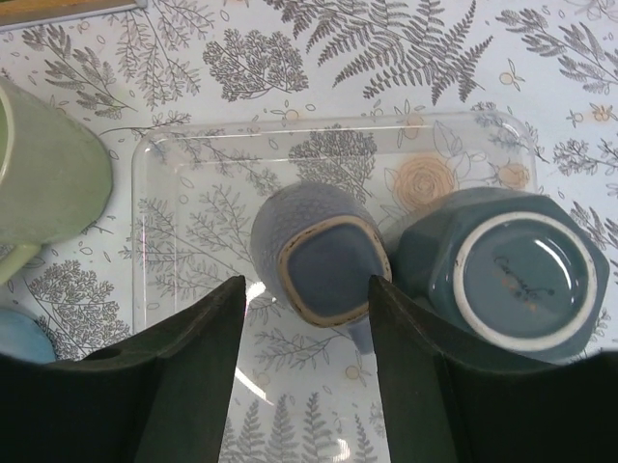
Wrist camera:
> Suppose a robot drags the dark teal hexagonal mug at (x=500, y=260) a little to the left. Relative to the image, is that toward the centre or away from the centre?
toward the centre
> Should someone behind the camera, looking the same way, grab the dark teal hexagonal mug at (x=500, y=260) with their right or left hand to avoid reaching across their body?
right
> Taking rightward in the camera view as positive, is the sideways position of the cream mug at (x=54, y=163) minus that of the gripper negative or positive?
negative
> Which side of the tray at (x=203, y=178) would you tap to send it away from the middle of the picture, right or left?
right
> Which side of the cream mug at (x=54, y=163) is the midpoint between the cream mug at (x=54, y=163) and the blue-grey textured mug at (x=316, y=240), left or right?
right
